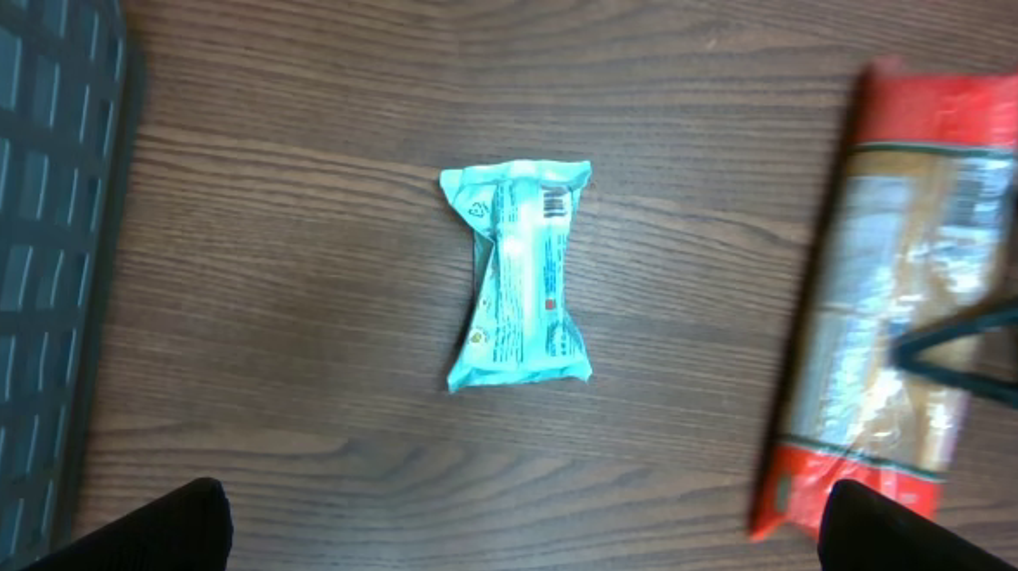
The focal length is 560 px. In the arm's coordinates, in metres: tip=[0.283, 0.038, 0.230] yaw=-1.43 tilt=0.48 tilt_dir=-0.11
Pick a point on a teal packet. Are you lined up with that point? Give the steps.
Teal packet: at (516, 198)
Spot straight below the gripper: (464, 376)
Gap right in the image ≈ 0.027 m
Gap up in the image ≈ 0.097 m
Image right, in the arm's axes = (cos(yaw), sin(yaw)) = (cos(-1.43), sin(-1.43)) = (0.140, -0.990)
Image up, in the arm's axes = (-sin(yaw), cos(yaw)) = (0.990, 0.140)
Move = gap right * image right + gap up * image up = 0.027 * (0.140, -0.990) + 0.097 * (0.990, 0.140) = (0.100, -0.013) m
Goal = tip + move = (0.283, 0.038) + (0.100, -0.013) = (0.383, 0.025) m
Distance to move = sqrt(0.100^2 + (-0.013)^2) = 0.101 m
Lined up (within 0.02 m)? 0.101 >= 0.02, so no
